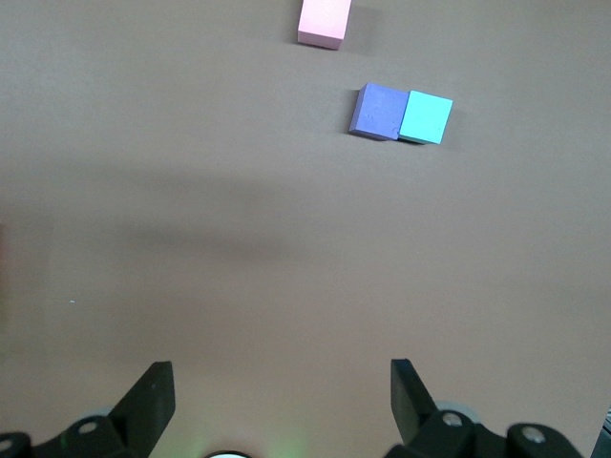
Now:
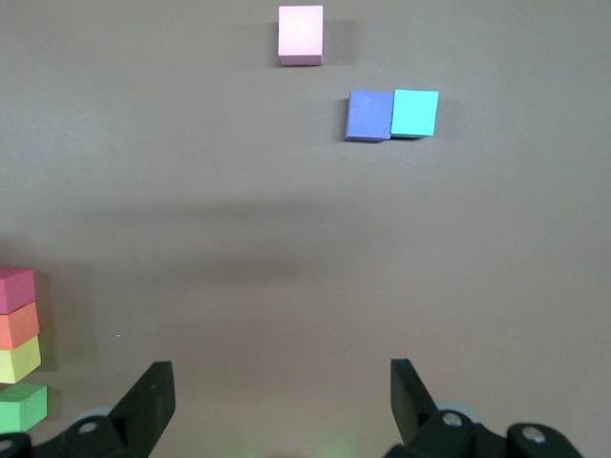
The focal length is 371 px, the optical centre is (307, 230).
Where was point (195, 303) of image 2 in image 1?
[163, 278]
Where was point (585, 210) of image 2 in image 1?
[562, 239]
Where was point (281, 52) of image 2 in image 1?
[301, 28]
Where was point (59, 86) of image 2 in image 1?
[40, 13]
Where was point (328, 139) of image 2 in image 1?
[332, 129]
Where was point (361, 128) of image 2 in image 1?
[370, 123]
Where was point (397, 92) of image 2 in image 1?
[413, 93]
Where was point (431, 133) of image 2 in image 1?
[438, 140]
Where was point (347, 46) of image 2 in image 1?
[367, 35]
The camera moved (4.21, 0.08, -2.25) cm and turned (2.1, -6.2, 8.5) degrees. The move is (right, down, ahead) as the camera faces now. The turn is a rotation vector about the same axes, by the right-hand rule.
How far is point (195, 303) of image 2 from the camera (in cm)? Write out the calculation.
Same point in image 1: (163, 278)
Lens distortion: small
Without the rotation = (163, 278) rotated by (-2.1, 6.2, -8.5) degrees = (216, 307)
Shift in x = 216 - 195 = 21 px
Pixels from centre = 216 - 307 = -91 px
Depth = (focal length × move right - pixels from centre × move ahead) / shift = (371 × 4.21 - (-91) × (-2.25)) / 21 = (1561.91 - 204.75) / 21 = 1357.16 / 21 = 64.6 cm
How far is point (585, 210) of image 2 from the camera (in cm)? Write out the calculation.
Same point in image 1: (562, 239)
Lens distortion: small
Without the rotation = (562, 239) rotated by (-2.1, 6.2, -8.5) degrees = (625, 210)
Shift in x = 625 - 585 = 40 px
Pixels from centre = 625 - 307 = 318 px
Depth = (focal length × move right - pixels from centre × move ahead) / shift = (371 × 4.21 - 318 × (-2.25)) / 40 = (1561.91 - (-715.5)) / 40 = 2277.41 / 40 = 56.9 cm
